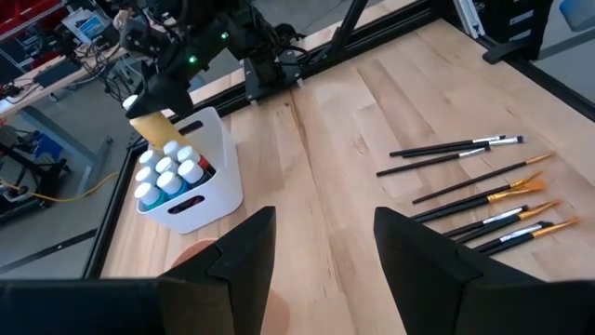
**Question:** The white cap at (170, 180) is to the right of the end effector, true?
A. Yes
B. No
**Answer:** B

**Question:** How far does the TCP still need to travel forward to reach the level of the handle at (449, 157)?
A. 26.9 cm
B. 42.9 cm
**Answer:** A

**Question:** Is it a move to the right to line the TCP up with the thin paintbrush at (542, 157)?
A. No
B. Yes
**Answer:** B

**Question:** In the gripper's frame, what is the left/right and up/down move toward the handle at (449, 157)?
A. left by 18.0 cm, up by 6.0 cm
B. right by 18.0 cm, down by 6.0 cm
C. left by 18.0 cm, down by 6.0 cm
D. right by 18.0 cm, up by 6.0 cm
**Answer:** B

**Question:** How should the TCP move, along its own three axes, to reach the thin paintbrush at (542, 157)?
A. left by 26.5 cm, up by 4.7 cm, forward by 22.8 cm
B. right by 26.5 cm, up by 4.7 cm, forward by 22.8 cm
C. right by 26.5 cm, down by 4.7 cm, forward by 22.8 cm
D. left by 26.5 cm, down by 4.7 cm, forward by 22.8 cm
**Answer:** C

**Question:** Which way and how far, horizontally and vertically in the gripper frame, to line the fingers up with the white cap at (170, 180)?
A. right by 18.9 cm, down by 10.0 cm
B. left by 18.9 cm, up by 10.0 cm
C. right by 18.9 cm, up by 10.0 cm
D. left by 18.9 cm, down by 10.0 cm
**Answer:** D

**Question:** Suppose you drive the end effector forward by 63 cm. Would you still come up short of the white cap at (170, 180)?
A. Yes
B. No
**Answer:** B

